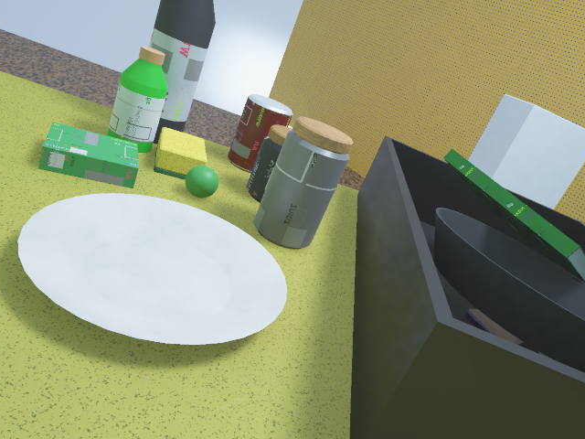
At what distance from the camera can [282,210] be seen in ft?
1.651

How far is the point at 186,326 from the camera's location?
0.336 metres

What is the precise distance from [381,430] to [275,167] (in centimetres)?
31.4

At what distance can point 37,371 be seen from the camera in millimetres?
269

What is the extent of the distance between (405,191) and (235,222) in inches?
7.94

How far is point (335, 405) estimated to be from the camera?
0.329m

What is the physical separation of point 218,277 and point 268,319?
0.271 feet

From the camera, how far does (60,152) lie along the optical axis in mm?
475

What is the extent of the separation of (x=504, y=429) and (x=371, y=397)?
82mm

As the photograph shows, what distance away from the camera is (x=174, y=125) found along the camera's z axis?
66.9cm

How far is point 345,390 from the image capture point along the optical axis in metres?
0.347

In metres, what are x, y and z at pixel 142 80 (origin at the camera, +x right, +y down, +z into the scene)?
(-0.187, -0.175, 0.573)

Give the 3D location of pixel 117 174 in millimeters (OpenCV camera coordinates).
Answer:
(-191, -50, 503)

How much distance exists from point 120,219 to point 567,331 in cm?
39.1

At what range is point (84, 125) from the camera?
629 millimetres

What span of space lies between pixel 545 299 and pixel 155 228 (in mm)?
346

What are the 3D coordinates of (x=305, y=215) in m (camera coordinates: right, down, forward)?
(0.015, -0.005, 0.504)

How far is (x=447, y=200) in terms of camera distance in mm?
808
